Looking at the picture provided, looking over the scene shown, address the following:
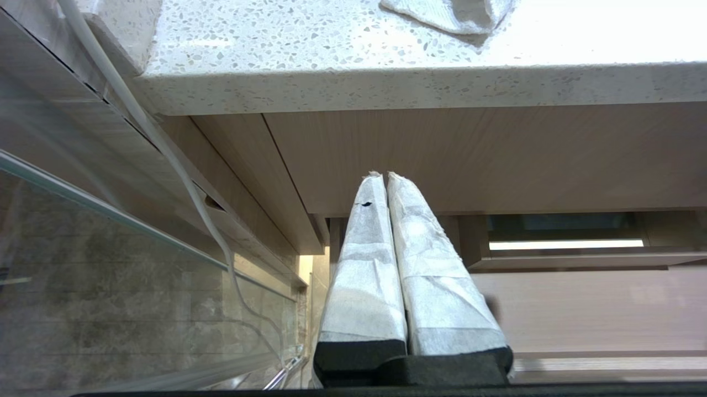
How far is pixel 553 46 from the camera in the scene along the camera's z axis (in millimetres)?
198

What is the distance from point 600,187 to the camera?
0.42m

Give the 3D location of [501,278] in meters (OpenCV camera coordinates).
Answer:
(0.301, 0.147, 0.707)

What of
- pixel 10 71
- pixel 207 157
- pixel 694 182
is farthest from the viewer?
pixel 694 182

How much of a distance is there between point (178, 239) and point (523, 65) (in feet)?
0.97

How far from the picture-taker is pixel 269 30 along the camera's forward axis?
7.93 inches

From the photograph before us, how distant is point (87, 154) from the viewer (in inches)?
8.30

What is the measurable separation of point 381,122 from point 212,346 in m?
0.30

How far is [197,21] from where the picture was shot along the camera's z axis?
0.20 metres

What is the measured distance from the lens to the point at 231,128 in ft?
0.93

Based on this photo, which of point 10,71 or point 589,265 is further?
point 589,265

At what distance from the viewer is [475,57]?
194 mm

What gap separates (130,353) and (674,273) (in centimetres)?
93.5

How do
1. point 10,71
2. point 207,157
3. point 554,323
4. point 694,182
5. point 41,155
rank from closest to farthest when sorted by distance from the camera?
point 10,71, point 41,155, point 207,157, point 694,182, point 554,323

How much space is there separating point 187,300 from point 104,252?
0.12 meters

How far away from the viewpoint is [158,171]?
9.94 inches

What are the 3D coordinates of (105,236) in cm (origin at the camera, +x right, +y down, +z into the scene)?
(-16.5, 2.0, 23.4)

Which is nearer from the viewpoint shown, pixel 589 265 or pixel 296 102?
pixel 296 102

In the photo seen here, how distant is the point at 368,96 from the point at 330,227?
0.42m

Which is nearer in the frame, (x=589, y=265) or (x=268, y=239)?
(x=268, y=239)

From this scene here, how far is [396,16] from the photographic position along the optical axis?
0.20 metres

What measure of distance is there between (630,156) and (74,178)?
457mm

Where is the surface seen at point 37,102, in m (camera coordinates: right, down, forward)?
(-0.158, -0.052, 0.175)
